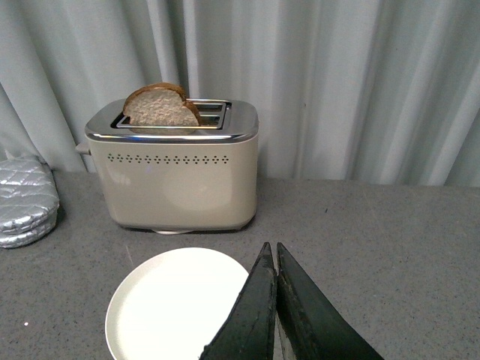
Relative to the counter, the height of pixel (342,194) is 0 mm.
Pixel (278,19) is 307 mm above the counter.
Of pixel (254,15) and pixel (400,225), pixel (254,15) is higher.
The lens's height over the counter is 348 mm.
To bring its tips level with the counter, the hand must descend 274 mm.
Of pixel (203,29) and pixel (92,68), pixel (92,68) is lower.
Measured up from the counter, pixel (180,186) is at 101 mm.
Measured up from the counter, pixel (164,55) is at 249 mm.
